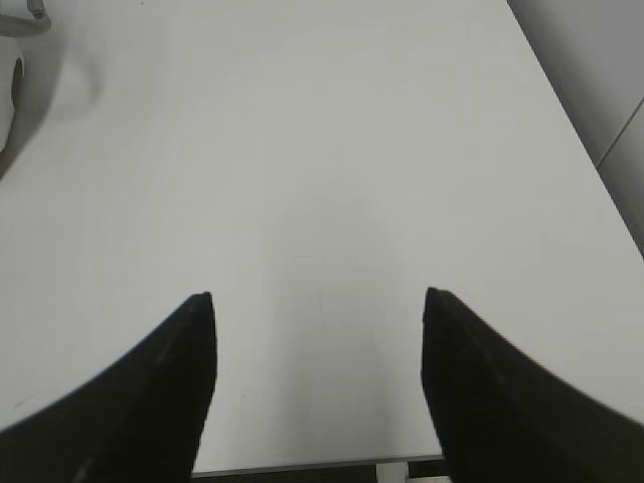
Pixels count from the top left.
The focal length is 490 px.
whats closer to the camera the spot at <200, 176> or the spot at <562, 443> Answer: the spot at <562, 443>
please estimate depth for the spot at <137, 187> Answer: about 42.2cm
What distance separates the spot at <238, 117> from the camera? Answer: about 47.4cm
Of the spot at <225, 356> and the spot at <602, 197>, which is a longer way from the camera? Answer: the spot at <602, 197>
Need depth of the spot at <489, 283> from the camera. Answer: about 37.5cm
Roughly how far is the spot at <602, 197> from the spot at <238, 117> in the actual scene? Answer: about 33.2cm
